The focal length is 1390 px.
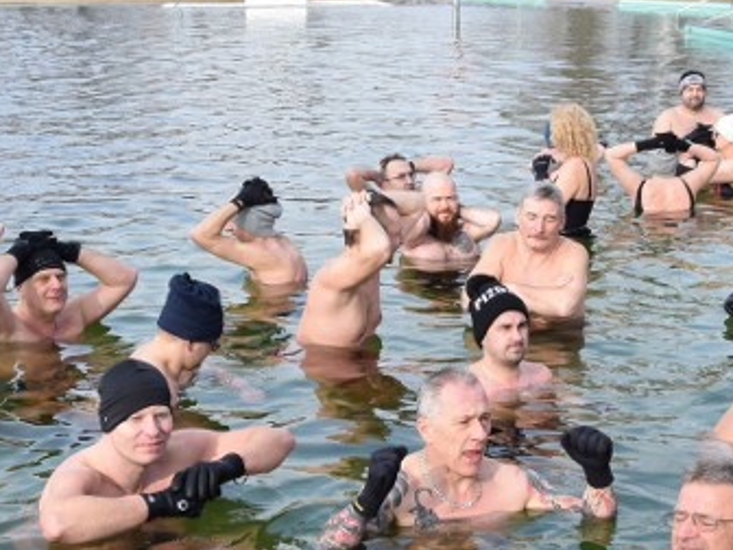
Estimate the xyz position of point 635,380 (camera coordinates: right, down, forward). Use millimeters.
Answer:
(1510, 593, 7773)

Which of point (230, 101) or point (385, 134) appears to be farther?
point (230, 101)

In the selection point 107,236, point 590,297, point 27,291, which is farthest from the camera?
point 107,236

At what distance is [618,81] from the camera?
22386 mm

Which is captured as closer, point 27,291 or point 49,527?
point 49,527

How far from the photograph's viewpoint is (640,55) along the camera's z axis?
26.8 m

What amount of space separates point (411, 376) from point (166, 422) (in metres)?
2.79

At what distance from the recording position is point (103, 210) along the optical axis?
1312 centimetres

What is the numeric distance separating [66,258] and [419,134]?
9871mm

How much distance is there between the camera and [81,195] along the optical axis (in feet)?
45.7

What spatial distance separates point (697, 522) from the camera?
449 centimetres

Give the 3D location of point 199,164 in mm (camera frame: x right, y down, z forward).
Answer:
(-1877, -1239, 15664)

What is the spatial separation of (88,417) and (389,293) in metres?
3.15

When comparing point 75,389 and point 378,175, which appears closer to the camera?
point 75,389

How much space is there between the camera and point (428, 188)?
973 centimetres

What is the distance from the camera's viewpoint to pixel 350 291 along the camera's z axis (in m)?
8.06

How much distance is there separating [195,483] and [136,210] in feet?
27.2

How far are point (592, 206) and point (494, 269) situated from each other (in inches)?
124

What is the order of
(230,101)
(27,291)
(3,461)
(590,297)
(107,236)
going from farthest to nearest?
(230,101), (107,236), (590,297), (27,291), (3,461)

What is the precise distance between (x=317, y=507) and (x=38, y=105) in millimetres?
16638

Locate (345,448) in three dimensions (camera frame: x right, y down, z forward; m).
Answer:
(-0.10, 0.86, 6.88)

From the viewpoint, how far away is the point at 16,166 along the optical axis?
15843 millimetres

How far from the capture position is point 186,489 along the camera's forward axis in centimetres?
508
